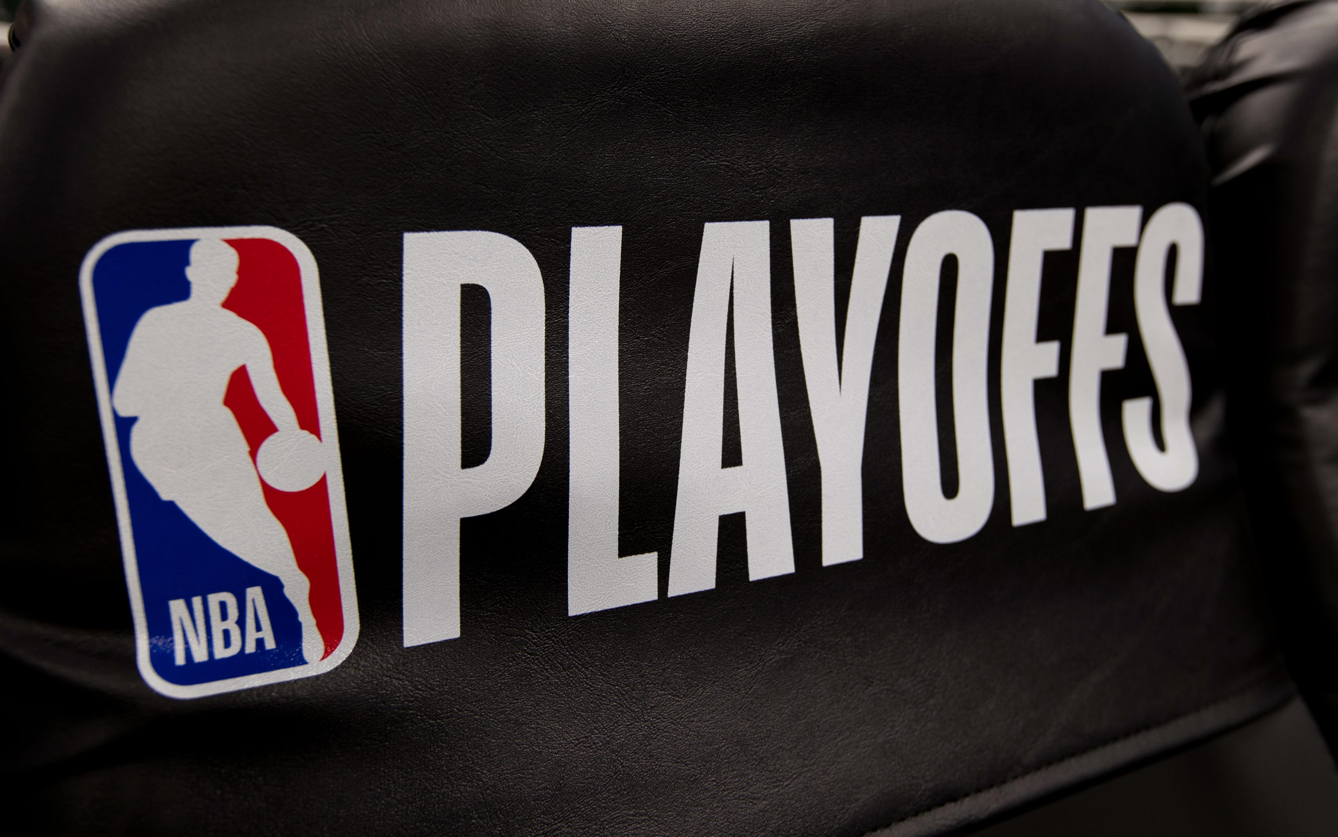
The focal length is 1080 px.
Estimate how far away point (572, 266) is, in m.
0.359
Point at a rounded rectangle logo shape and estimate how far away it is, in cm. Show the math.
Pixel: (220, 455)
Edge pixels: (187, 230), (256, 683)
Size in the image = sqrt((256 - 187)^2 + (683 - 230)^2) = 458 px
Physical size: about 13.8 cm
Distance from the camera = focal length * physical size / size in the image = 1080 * 13.8 / 458 = 32.5 cm
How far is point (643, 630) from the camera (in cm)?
37.4
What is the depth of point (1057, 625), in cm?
44.2
